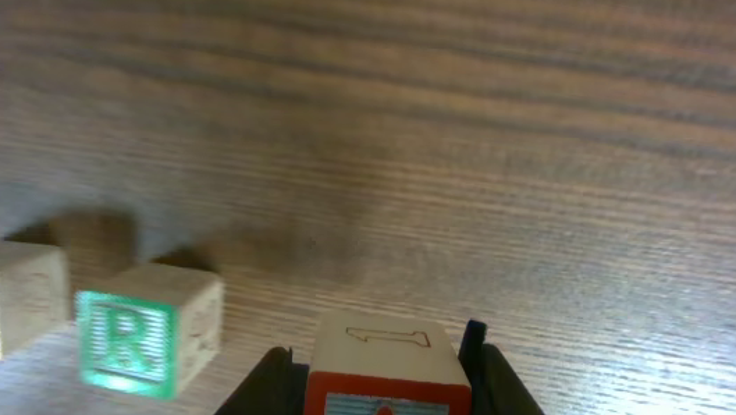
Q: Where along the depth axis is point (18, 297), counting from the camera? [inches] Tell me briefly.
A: Somewhere near 5.6 in.
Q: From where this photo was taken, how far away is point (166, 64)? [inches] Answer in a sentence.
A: That's 5.8 in.
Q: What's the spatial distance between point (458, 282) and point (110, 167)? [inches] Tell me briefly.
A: 4.9 in
